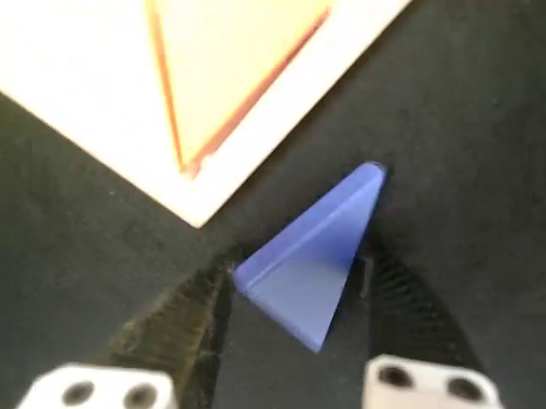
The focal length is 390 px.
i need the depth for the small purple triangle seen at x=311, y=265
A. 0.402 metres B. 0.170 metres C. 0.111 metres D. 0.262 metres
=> C
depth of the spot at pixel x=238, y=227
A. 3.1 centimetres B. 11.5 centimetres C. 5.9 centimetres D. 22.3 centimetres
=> B
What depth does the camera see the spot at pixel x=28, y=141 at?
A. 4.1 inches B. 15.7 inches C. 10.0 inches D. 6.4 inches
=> A
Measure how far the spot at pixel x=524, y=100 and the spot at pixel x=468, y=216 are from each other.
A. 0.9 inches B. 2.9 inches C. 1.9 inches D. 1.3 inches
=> D
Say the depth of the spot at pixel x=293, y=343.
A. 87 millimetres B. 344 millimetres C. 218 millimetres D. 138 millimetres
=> D
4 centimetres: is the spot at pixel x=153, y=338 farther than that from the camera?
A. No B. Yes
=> B
